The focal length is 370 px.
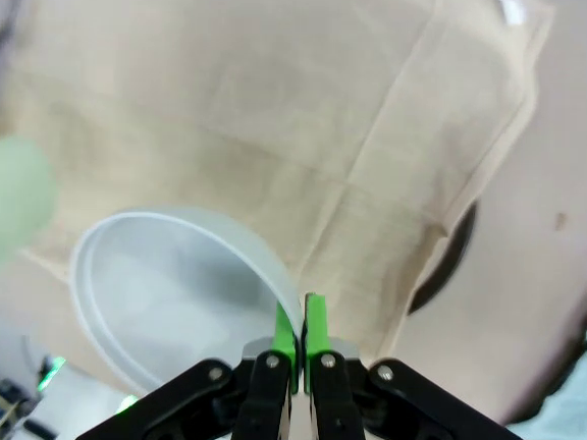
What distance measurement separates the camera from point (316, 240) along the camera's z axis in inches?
10.48

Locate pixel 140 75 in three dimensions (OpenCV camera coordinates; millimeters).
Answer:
(-113, -106, 243)

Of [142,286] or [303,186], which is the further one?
[303,186]

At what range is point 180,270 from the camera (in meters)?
0.16

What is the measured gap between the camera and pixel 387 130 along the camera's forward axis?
0.24 m

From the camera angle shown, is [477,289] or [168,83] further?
[477,289]

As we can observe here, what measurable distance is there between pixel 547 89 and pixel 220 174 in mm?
249

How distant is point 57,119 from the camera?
0.850ft

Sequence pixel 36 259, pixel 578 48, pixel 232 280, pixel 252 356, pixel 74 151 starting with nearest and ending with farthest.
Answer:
pixel 252 356 → pixel 232 280 → pixel 578 48 → pixel 74 151 → pixel 36 259

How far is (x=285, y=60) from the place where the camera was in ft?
0.75

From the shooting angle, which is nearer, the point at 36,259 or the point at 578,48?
the point at 578,48

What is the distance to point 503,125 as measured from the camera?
0.21 m

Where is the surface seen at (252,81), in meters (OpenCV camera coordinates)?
(-0.028, -0.093, 0.237)

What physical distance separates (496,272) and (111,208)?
31.7 centimetres

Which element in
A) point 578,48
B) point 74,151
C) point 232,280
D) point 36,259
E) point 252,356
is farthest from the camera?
point 36,259

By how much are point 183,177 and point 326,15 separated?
152 mm

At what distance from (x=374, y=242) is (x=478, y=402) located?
8.50 inches

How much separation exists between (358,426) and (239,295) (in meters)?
0.10

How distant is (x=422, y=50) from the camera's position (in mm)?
214

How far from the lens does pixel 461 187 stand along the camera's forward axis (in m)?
0.23

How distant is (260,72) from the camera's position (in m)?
0.23

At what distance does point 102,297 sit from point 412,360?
0.837 feet

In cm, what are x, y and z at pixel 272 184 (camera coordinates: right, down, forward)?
(-1.5, -2.4, 25.6)
